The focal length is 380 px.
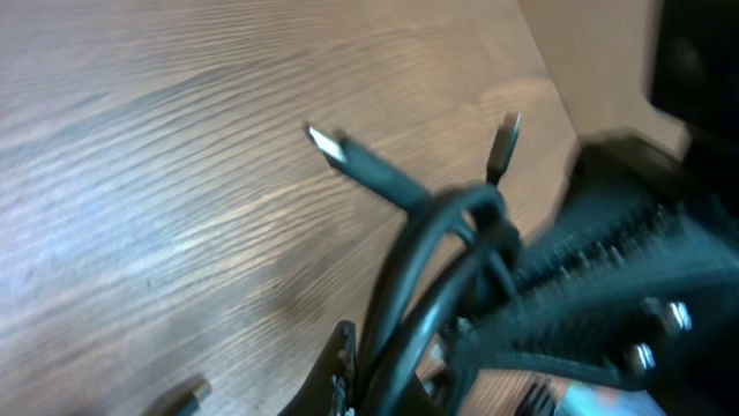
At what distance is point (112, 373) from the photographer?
0.25 metres

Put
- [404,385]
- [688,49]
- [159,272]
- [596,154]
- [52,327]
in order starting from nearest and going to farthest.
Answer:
[404,385] → [688,49] → [596,154] → [52,327] → [159,272]

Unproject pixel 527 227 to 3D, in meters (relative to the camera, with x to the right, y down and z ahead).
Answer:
(0.233, 0.028, 0.558)

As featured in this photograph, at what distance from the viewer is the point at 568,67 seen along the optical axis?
2.237 ft

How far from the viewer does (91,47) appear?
0.915 ft

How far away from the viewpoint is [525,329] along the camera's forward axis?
0.11 metres

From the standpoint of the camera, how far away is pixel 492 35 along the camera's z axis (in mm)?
616

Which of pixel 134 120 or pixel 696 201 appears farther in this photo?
pixel 134 120

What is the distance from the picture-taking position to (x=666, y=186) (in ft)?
0.40

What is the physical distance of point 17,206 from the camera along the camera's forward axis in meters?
0.24

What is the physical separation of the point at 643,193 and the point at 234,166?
29.0cm

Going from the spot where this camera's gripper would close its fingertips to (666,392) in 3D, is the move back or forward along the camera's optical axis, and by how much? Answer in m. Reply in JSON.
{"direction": "forward", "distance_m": 0.031}

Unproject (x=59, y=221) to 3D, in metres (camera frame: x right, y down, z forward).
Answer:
(-0.207, 0.009, 0.248)

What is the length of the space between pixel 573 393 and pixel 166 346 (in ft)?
1.69

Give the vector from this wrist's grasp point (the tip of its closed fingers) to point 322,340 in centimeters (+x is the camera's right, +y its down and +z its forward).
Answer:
(-4.2, 8.5, 24.2)

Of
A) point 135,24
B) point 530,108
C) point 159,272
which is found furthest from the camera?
point 530,108

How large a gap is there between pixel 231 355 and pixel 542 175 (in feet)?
1.75

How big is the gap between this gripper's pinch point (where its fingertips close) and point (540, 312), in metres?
0.05

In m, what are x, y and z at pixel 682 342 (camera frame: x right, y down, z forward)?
(0.096, 0.041, 0.114)

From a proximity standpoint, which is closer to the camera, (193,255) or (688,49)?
(688,49)

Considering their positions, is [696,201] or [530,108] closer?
[696,201]

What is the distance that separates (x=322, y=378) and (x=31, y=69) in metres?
0.32

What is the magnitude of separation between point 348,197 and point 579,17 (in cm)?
55.4

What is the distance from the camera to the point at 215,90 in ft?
1.07

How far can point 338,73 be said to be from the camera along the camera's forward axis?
0.41 metres

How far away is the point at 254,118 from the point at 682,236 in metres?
0.32

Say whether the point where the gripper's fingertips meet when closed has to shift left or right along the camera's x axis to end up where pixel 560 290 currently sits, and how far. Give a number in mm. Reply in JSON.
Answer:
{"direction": "right", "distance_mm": 56}
